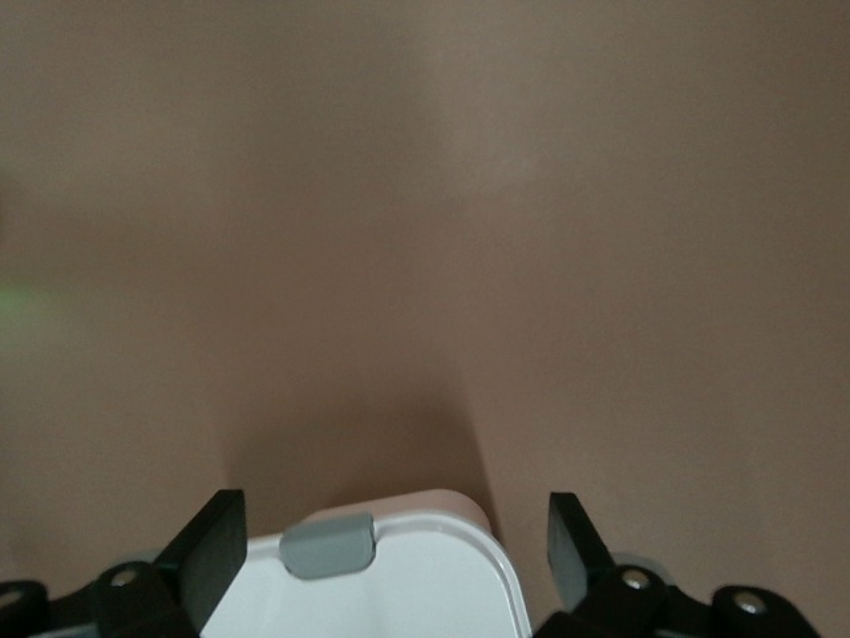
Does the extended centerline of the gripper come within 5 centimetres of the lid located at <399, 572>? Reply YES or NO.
NO

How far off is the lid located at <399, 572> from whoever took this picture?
roughly 34 centimetres

